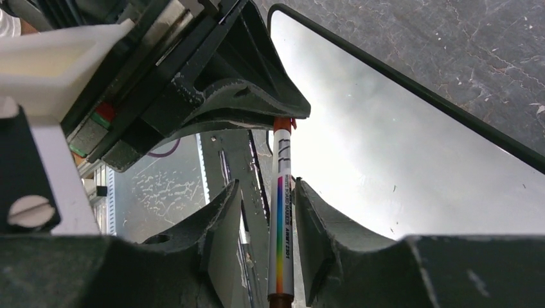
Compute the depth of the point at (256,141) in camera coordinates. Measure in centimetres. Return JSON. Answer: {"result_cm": 46.3}
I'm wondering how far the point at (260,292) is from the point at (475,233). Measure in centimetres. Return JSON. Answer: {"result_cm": 31.5}
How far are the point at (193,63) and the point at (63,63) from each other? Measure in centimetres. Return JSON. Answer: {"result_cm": 3.4}
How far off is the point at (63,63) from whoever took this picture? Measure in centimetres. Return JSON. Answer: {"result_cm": 6.6}
